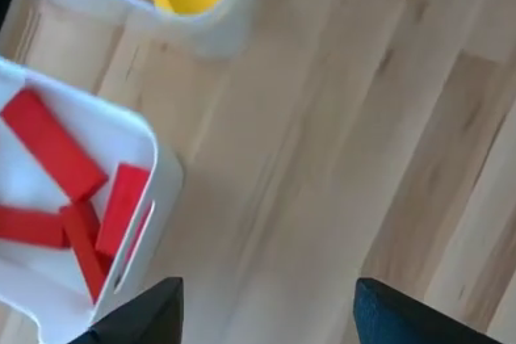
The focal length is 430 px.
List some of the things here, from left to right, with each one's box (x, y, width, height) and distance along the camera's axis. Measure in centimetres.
- red block: [0, 88, 108, 114], 30.4 cm
- red block: [60, 201, 52, 102], 29.0 cm
- red block: [96, 163, 54, 96], 27.6 cm

